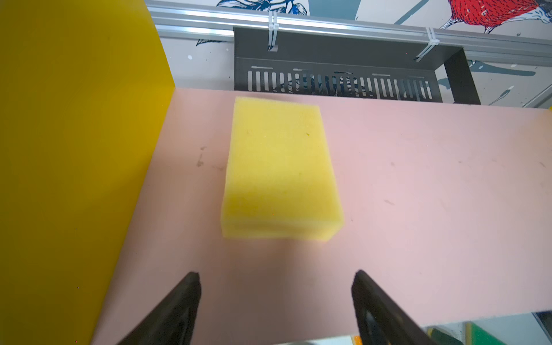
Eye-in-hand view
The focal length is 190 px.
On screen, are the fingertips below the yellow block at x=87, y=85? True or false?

true

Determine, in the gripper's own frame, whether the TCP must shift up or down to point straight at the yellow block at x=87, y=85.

up

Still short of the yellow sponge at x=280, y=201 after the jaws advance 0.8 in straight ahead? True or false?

true

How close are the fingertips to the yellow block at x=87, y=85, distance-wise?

about 12.3 cm

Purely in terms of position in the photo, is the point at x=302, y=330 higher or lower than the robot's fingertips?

lower

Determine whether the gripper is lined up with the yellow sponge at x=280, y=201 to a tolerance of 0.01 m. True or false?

false

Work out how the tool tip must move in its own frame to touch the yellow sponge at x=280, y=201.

right 0.3 cm / up 2.1 cm / forward 3.0 cm

